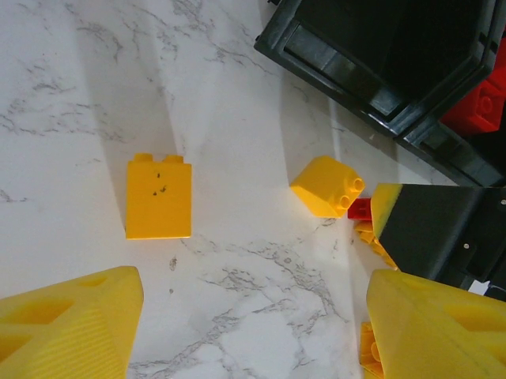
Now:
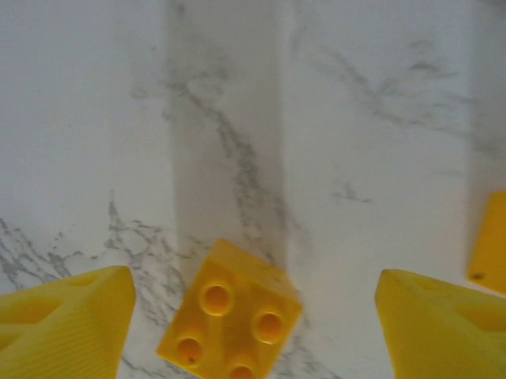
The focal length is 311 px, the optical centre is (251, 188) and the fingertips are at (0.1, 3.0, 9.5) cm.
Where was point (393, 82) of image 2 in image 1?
[20, 102]
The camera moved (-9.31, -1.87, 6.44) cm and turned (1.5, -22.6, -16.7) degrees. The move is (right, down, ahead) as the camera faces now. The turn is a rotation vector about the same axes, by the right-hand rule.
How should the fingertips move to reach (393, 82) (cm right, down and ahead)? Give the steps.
Same point in image 1: (20, 102)
Lens distortion: small
Without the rotation = (20, 102) rotated by (-1.5, 22.6, 16.7) degrees = (199, 87)
Parallax in x = 199 - 393 = -194 px
Pixels from centre = 199 - 251 = -52 px
Depth = (focal length * move right - pixels from centre * move ahead) / parallax = (311 * (-9.31) - (-52) * 6.44) / (-194) = (-2895.41 - (-334.88)) / (-194) = -2560.53 / (-194) = 13.2 cm
Right of the camera = (x - centre x) * depth / focal length = (393 - 251) * 13.2 / 311 = 6.0 cm
Down from the camera = (y - centre y) * depth / focal length = (82 - 188) * 13.2 / 311 = -4.5 cm
Offset = (right, down, depth) - fingertips = (6.0, -4.5, 13.2) - (0.1, 3.0, 9.5) = (5.9, -7.5, 3.7) cm
Between the fingers? no
